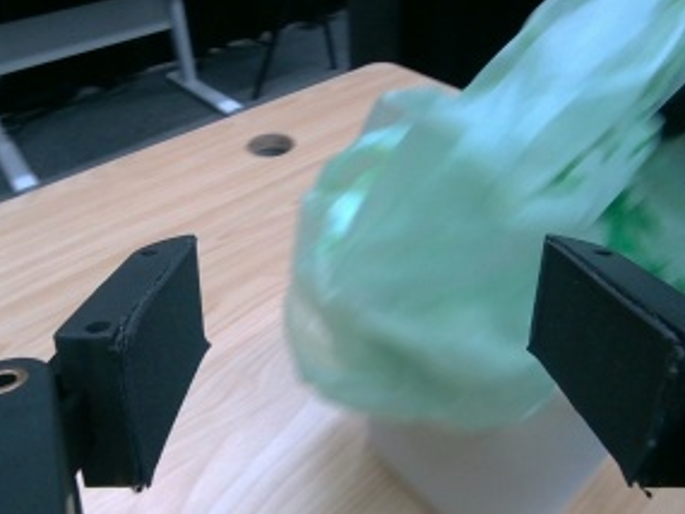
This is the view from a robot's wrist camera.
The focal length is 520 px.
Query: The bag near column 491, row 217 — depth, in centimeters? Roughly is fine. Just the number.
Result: 16
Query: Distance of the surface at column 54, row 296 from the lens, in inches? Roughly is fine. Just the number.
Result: 15
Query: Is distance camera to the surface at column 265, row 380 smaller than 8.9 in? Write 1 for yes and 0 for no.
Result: 0
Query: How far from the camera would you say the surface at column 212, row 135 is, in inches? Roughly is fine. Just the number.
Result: 22
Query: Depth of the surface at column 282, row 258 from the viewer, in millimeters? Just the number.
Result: 416
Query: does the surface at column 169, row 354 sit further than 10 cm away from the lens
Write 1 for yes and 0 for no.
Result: 0
